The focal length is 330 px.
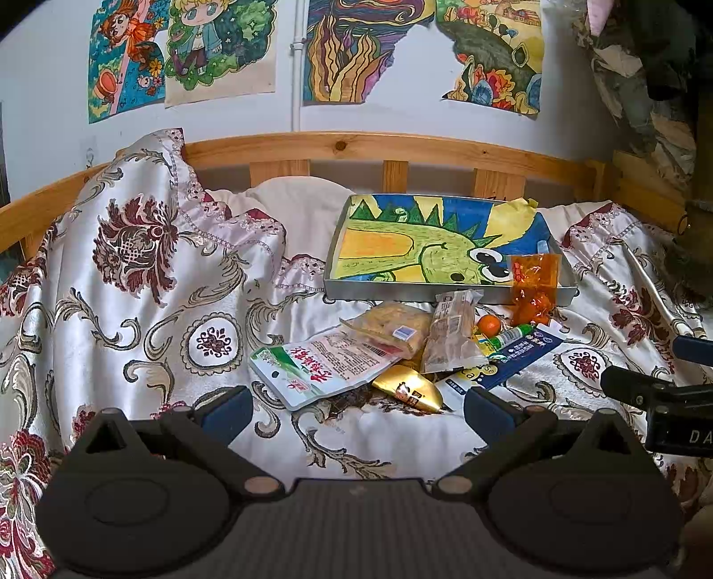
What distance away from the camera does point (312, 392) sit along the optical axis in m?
0.272

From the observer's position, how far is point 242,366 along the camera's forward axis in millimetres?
294

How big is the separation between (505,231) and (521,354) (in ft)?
0.998

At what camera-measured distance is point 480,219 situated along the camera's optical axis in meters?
0.560

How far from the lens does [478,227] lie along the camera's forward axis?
0.551 meters

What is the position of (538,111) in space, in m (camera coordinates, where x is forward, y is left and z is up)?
(0.570, -0.409, 0.453)

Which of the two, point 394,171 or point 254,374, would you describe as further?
point 394,171

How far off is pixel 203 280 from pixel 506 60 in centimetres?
73.2

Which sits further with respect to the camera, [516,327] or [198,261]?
[198,261]

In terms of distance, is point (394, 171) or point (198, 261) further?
point (394, 171)

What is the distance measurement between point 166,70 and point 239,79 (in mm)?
184

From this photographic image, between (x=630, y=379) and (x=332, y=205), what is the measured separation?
1.776 feet

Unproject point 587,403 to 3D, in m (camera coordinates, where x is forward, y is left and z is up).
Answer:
(0.247, -0.214, -0.088)

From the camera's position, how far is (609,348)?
29.0 cm

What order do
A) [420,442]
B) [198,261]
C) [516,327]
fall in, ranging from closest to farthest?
[420,442] → [516,327] → [198,261]

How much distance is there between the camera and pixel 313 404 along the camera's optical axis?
0.906 feet

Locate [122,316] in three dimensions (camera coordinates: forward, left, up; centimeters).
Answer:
(27.2, 23.9, -0.7)

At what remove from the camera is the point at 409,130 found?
23.85 inches

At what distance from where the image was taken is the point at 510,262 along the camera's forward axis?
0.477 meters

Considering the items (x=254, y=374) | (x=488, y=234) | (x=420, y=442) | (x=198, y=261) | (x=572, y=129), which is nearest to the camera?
(x=420, y=442)

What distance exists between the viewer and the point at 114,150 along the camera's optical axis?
0.562 metres

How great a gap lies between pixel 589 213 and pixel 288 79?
643 mm

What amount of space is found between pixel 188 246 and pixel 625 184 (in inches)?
35.12
